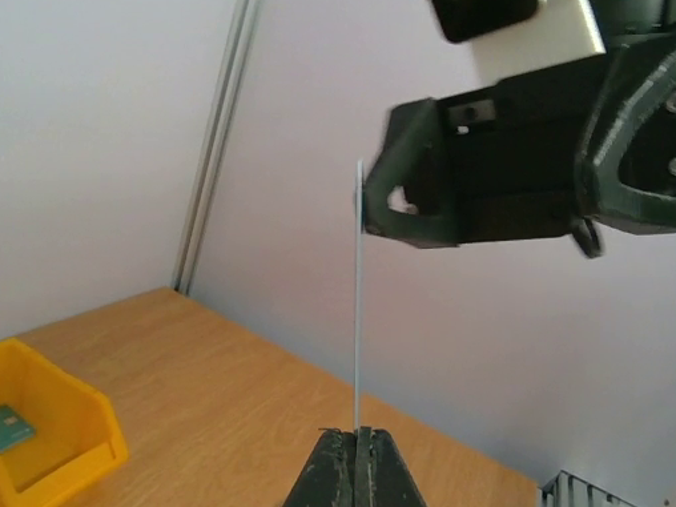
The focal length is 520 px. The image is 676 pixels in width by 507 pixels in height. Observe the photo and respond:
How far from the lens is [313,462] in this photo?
0.075 meters

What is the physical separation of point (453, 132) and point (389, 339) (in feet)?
2.116

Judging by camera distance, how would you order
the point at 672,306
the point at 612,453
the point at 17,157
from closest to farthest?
the point at 17,157
the point at 672,306
the point at 612,453

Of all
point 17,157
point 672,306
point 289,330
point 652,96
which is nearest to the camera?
point 652,96

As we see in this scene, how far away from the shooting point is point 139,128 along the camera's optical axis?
75.0 cm

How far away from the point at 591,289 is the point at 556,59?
59.8 cm

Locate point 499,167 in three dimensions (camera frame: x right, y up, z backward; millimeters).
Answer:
(69, 37, -222)

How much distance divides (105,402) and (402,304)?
0.461m

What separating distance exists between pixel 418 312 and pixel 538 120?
24.96 inches

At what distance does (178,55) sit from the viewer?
76.2 centimetres

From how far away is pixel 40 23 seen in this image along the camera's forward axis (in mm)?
566

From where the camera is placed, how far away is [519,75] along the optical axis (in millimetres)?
203

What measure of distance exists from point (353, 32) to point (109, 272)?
51.9 cm

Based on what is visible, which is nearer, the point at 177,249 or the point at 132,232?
the point at 132,232

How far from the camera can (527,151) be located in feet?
0.701

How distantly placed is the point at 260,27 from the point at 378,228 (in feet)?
2.485

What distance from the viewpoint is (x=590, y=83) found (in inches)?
7.43

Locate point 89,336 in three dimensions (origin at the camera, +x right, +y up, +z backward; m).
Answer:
(-0.351, -0.117, -0.739)

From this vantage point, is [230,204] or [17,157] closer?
[17,157]

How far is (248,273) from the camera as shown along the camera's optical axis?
926mm

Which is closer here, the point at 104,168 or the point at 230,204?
the point at 104,168

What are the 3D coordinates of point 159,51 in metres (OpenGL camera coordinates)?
(-0.245, 0.276, -0.726)

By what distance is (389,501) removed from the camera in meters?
0.064
